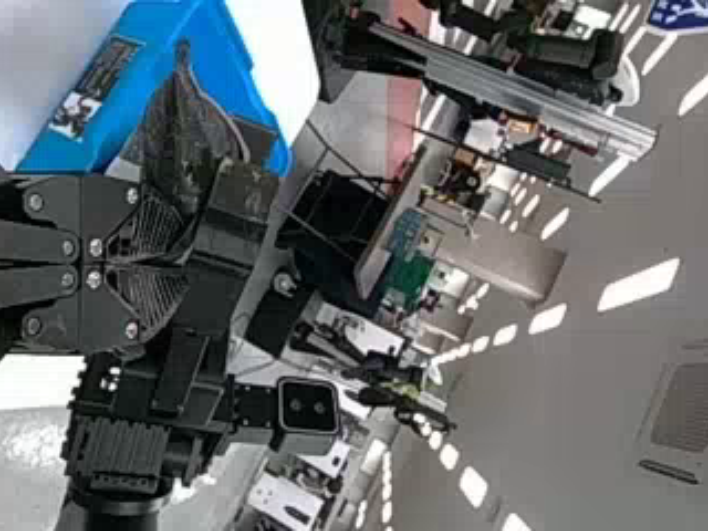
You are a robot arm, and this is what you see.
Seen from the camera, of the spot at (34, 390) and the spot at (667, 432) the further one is the spot at (667, 432).
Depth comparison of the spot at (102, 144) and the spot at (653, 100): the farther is the spot at (653, 100).
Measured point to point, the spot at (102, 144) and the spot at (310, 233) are 2.6 meters apart.
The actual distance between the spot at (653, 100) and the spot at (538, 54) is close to 5.8 meters.
